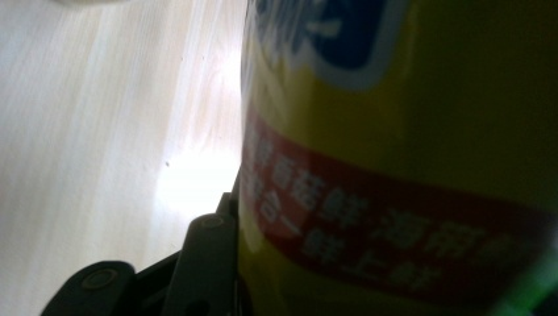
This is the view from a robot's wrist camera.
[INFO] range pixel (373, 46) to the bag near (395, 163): 0.020 m
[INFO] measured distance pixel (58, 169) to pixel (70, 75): 0.054 m
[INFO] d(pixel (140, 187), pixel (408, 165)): 0.222 m
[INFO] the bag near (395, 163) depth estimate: 0.048 m
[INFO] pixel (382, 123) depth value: 0.048 m
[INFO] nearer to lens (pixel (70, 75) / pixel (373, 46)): Pixel (373, 46)
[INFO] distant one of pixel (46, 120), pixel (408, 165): Pixel (46, 120)
